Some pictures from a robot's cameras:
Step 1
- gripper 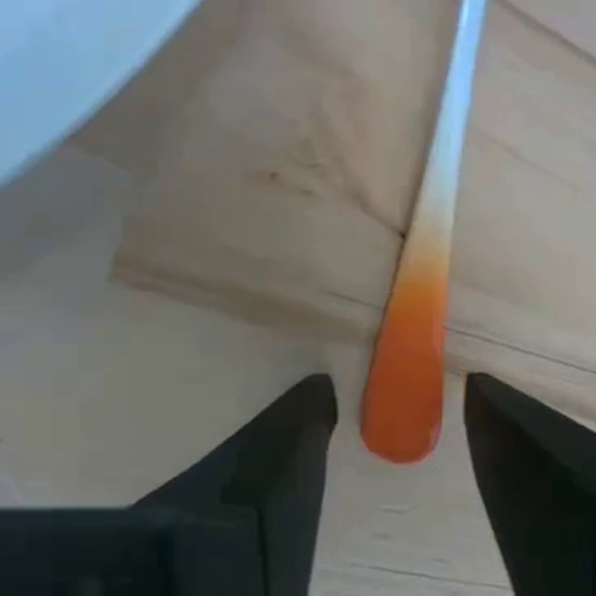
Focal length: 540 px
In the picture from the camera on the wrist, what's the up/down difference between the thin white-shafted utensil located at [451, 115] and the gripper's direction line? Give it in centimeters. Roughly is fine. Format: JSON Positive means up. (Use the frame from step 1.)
{"up_cm": 5}
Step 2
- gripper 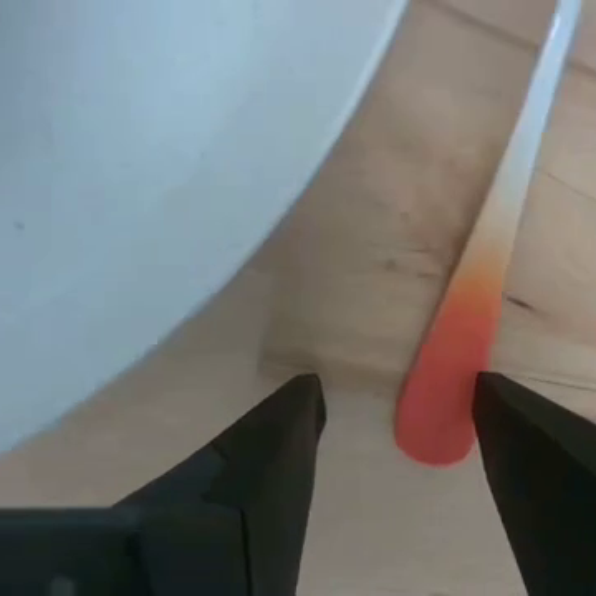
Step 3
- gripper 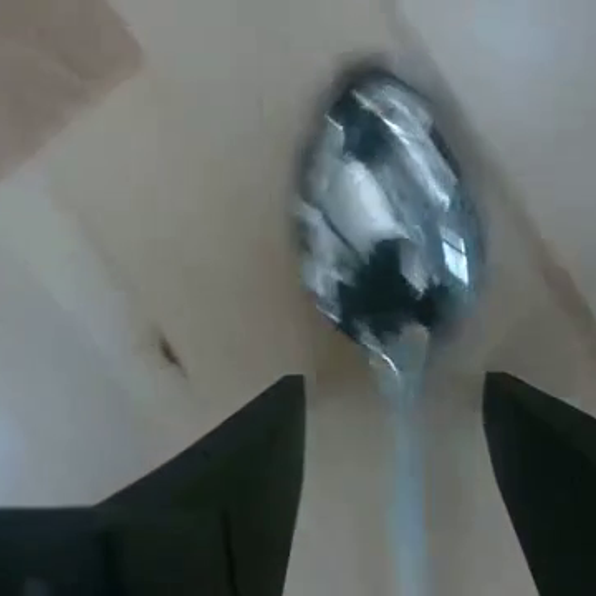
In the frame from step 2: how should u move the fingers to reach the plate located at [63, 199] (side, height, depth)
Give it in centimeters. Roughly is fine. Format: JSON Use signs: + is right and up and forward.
{"right_cm": -6, "up_cm": 4, "forward_cm": 0}
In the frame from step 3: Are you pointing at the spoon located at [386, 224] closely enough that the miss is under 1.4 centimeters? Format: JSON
{"result": false}
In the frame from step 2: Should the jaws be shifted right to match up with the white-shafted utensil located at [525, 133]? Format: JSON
{"result": true}
